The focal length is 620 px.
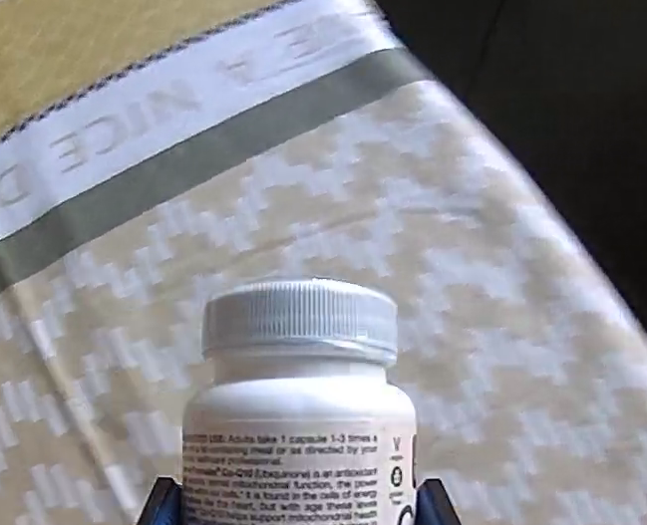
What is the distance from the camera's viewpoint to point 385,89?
0.27 meters

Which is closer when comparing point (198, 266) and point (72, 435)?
point (72, 435)

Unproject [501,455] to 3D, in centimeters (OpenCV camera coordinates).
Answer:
(6.6, 6.9, 20.9)

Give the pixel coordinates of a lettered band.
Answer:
(47, 168)

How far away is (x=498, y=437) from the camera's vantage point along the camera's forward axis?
211mm

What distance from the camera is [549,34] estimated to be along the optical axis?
744mm

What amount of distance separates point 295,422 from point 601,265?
938 mm

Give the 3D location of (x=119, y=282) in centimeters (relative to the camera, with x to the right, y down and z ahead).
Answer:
(-7.8, 0.6, 22.6)

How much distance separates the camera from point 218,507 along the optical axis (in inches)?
4.00

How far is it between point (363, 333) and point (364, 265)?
0.12 metres

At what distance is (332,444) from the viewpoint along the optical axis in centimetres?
9.9

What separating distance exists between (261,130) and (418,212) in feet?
0.24

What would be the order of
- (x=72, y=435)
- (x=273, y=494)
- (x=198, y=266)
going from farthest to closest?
(x=198, y=266) → (x=72, y=435) → (x=273, y=494)

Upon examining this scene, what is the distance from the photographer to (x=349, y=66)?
0.27 m

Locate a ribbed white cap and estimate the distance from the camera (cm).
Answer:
(301, 323), 10.8 cm

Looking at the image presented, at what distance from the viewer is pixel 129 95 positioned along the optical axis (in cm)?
26.1

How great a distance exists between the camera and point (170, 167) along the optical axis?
0.810ft

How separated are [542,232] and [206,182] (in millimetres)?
140

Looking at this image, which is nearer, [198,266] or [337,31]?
[198,266]
